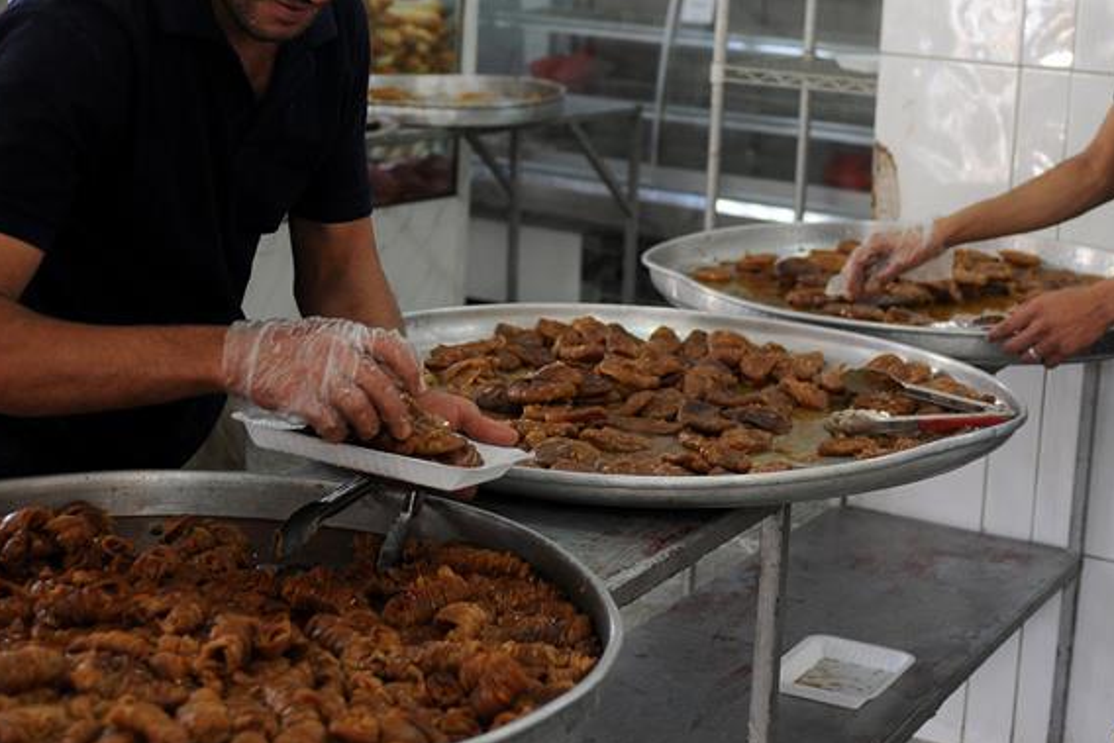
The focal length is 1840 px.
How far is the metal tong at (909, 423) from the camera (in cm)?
232.0
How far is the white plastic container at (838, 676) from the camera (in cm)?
313.3
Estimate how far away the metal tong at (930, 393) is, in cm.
251.8
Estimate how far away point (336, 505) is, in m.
1.778
